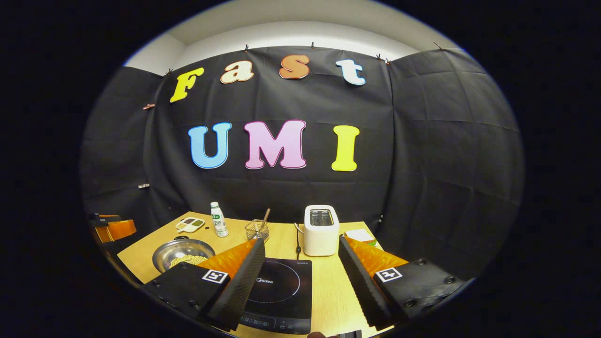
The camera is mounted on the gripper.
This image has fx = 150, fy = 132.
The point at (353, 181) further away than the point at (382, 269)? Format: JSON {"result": true}
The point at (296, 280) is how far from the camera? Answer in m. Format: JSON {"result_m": 0.338}
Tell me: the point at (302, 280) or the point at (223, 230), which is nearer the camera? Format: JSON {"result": "point at (302, 280)"}
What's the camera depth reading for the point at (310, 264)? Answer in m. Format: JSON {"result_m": 0.419}
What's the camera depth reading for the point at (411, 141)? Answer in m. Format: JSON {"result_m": 0.754}
